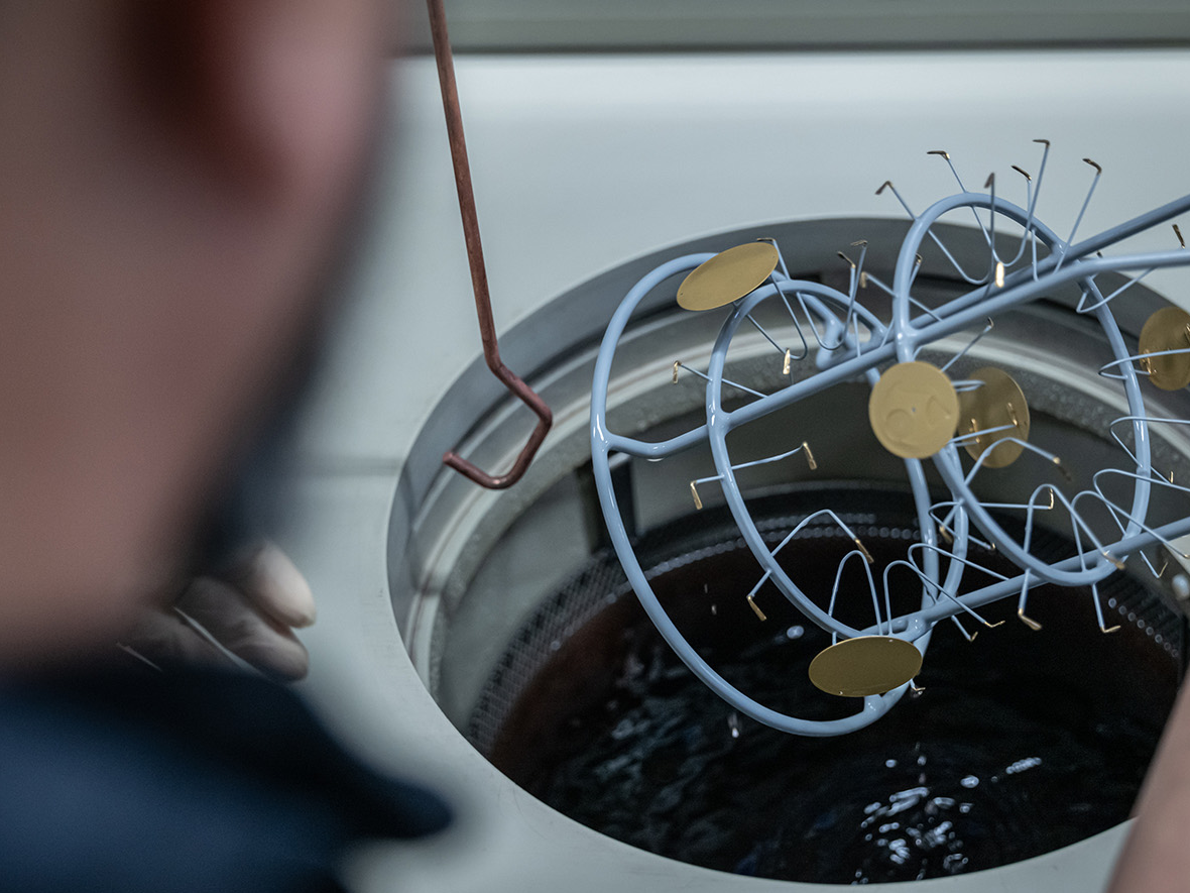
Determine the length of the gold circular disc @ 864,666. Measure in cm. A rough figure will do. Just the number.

5

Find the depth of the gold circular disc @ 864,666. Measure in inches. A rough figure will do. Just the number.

21

